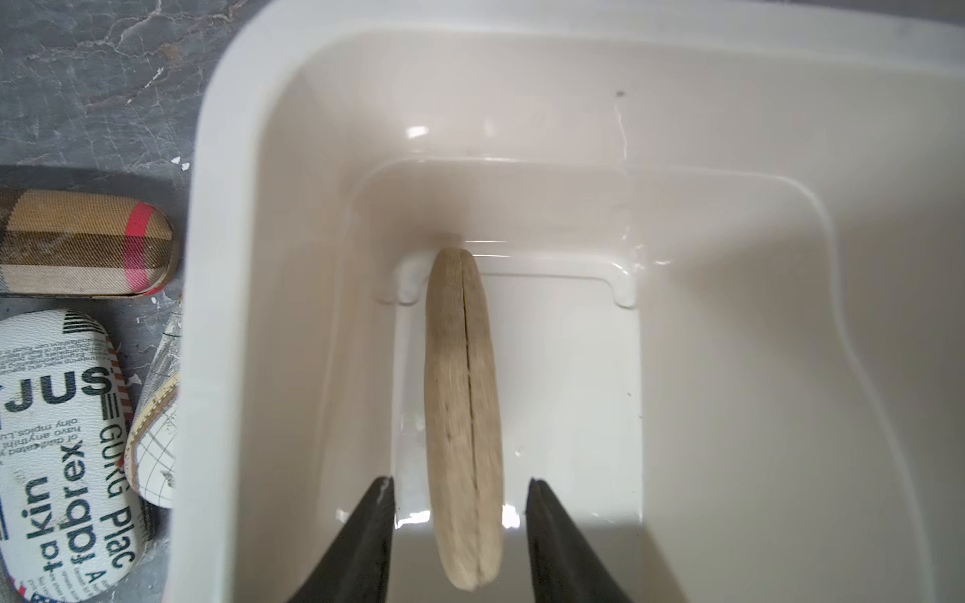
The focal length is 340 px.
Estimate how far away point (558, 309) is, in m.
0.248
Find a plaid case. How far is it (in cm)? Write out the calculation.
Pixel: (82, 243)
Endpoints: (88, 194), (88, 296)
Size in pixels = 296 − 194 = 102 px
Real size ≈ 5.6 cm
Depth = focal length × real size / size in pixels = 340 × 5.6 / 102 = 18.7 cm
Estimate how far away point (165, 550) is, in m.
0.222
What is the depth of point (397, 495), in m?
0.229
